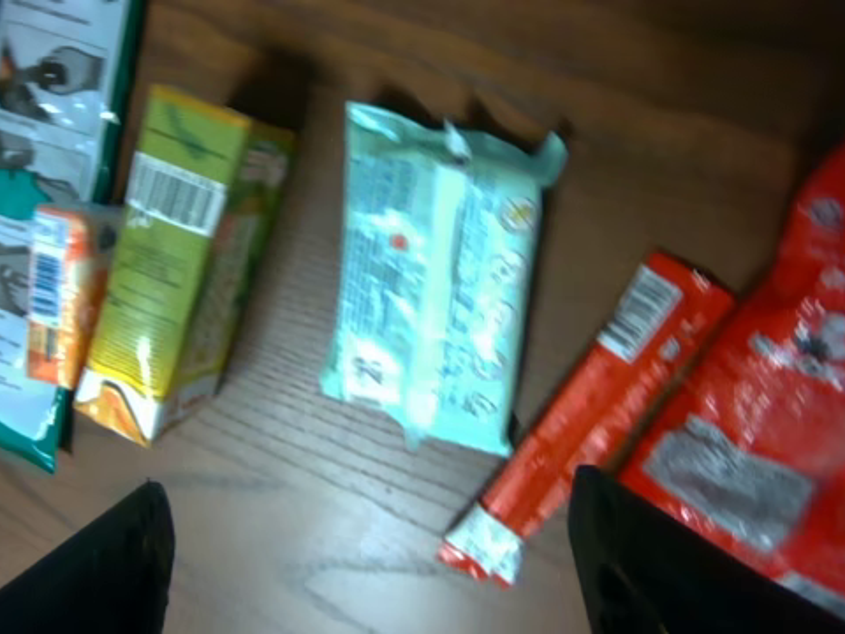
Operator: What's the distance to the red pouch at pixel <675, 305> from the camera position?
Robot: 20.8 cm or so.
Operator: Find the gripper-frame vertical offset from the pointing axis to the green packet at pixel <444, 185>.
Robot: It's 2.8 cm up.
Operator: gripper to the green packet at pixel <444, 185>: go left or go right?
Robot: Going by the photo, right.
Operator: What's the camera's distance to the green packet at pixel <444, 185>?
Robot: About 20.4 cm from the camera.
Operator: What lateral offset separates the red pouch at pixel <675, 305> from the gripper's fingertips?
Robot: Estimate: 11.6 cm to the right.
